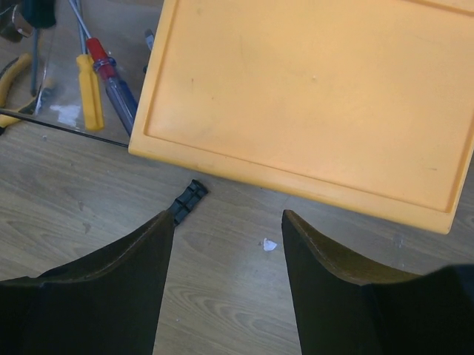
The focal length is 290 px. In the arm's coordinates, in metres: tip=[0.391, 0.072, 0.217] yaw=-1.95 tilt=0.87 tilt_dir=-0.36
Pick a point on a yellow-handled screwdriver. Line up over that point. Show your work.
Yellow-handled screwdriver: at (87, 77)
Spot straight below the gripper: (238, 195)
Offset right in the picture: about -0.130 m
Offset up in the picture: about 0.112 m
Picture right, in the arm's axes = (cos(yaw), sin(yaw)) = (cos(-1.95), sin(-1.95)) = (-0.370, -0.929)
Picture up, in the arm's axes = (-sin(yaw), cos(yaw)) = (0.929, -0.370)
Move = offset right * picture right + offset up * picture up = -0.130 * (-0.370, -0.929) + 0.112 * (0.929, -0.370) = (0.152, 0.079) m
Target = tip + move = (0.391, 0.072) + (0.152, 0.079) = (0.543, 0.151) m
Length of the move = sqrt(0.152^2 + 0.079^2) = 0.171 m
Lined up before moving (within 0.02 m)? 0.171 >= 0.02, so no
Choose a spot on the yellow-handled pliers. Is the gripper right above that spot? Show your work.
Yellow-handled pliers: at (20, 63)
Spot straight below the gripper: (238, 195)
Offset right in the picture: about -0.263 m
Offset up in the picture: about 0.164 m
Picture right, in the arm's axes = (cos(yaw), sin(yaw)) = (cos(-1.95), sin(-1.95)) = (-0.370, -0.929)
Picture up, in the arm's axes = (-sin(yaw), cos(yaw)) = (0.929, -0.370)
Move = offset right * picture right + offset up * picture up = -0.263 * (-0.370, -0.929) + 0.164 * (0.929, -0.370) = (0.250, 0.184) m
Target = tip + move = (0.391, 0.072) + (0.250, 0.184) = (0.641, 0.256) m
Length of the move = sqrt(0.250^2 + 0.184^2) = 0.310 m
Lined up (within 0.02 m)? 0.310 >= 0.02, so no
